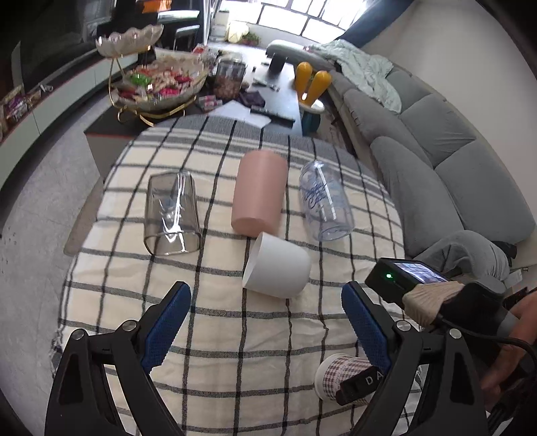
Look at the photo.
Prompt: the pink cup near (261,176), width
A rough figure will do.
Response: Somewhere near 7 centimeters.

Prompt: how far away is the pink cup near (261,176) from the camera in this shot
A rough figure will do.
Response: I'd say 26 centimeters.

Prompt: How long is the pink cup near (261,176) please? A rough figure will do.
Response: Maybe 12 centimeters.

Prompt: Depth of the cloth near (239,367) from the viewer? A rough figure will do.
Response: That's 20 centimeters.

